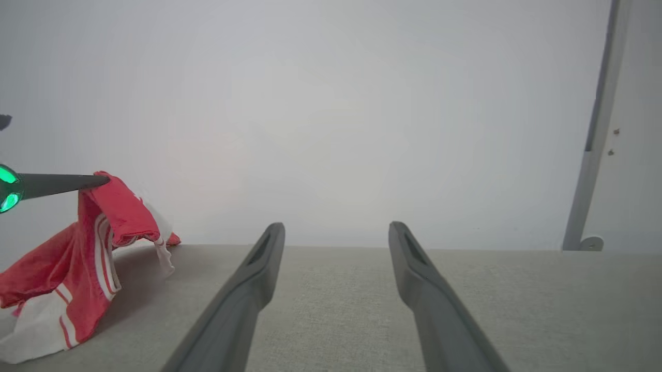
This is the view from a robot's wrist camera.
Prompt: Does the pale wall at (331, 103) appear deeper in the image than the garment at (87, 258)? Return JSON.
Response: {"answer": true}

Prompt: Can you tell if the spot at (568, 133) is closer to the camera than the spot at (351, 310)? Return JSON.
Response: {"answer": false}

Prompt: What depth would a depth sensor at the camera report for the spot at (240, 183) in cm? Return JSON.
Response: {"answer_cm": 57.3}

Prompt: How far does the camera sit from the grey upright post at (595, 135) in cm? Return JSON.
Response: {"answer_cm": 41.4}

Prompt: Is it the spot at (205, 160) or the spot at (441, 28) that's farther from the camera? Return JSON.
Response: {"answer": "spot at (205, 160)"}

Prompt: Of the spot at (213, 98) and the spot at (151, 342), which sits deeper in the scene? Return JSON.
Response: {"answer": "spot at (213, 98)"}

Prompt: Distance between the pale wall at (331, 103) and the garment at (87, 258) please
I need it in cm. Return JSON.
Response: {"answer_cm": 42.7}

